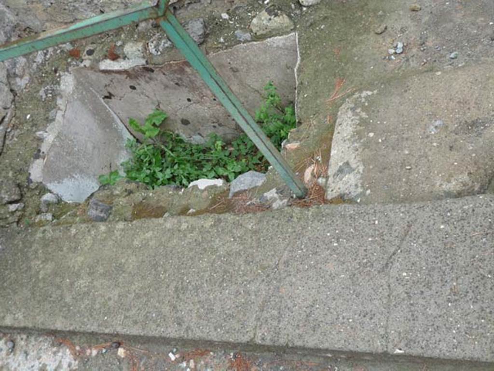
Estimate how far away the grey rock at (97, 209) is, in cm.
232.2
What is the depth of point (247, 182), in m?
2.10
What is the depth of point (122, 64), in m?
2.88
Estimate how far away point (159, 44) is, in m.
2.78
